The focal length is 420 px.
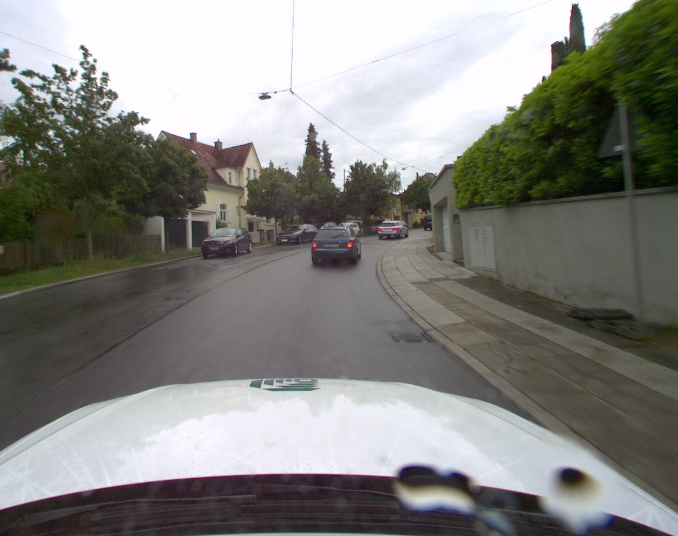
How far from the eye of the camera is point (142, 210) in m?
17.8

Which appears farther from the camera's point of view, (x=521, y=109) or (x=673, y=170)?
(x=521, y=109)

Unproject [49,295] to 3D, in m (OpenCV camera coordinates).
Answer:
(-7.20, 0.69, 9.49)

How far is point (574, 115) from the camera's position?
243 inches

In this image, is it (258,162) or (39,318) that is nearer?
(39,318)

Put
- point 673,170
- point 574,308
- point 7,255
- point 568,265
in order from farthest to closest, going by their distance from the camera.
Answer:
1. point 7,255
2. point 568,265
3. point 574,308
4. point 673,170

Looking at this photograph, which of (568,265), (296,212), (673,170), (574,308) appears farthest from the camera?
(296,212)

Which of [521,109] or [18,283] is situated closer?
[521,109]

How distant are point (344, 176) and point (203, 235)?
2694 cm

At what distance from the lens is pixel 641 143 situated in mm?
5105

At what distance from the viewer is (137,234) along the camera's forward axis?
81.8ft

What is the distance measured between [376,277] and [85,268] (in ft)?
32.7

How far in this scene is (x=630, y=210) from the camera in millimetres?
5563

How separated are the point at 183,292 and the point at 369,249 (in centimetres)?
1530

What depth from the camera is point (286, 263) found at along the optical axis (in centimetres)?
1618

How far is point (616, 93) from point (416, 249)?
1654cm

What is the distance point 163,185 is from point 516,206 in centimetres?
1482

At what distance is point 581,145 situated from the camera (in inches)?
253

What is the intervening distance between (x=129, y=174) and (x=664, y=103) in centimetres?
1584

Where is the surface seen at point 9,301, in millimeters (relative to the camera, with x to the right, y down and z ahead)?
(-7716, 800, 8837)

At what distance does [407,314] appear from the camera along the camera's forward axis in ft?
24.2

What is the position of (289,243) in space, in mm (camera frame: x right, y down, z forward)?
(-4152, -1991, 32819)

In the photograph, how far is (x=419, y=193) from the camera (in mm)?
69301
